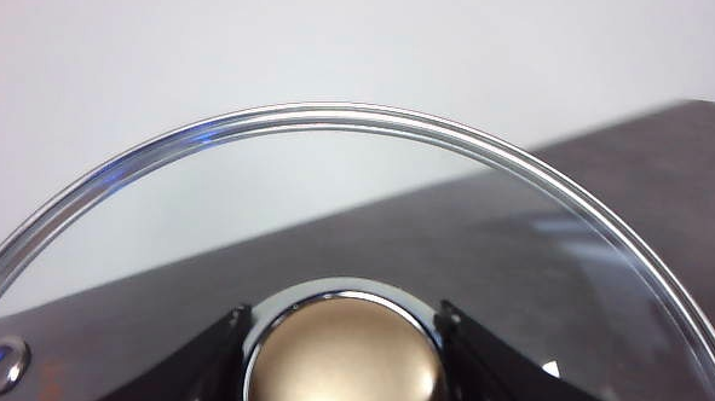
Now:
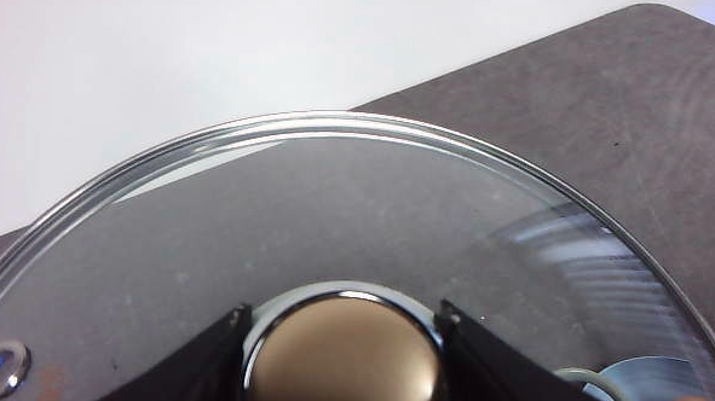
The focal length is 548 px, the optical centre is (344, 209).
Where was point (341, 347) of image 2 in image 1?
moved
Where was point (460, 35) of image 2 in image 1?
[521, 124]
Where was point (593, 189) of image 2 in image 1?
hidden
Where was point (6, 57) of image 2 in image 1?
[125, 127]
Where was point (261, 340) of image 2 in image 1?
moved
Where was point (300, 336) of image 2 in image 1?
moved
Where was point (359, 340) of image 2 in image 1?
moved
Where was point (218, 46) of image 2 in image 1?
hidden
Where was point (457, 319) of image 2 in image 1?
on the gripper
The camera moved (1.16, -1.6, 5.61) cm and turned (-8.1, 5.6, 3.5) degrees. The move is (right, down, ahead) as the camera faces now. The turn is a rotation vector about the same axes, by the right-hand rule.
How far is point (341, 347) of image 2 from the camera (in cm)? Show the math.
In image 1: it moved, so can't triangulate
Estimated depth ≈ 10.5 cm
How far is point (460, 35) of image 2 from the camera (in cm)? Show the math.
In image 1: (521, 124)
Lens distortion: small
With the camera's turn undone = (521, 124) rotated by (8.1, -5.6, -3.5) degrees = (460, 36)
Disparity in y = 36 − 35 = 1 px, too small to triangulate
Estimated depth ≈ 88.3 cm
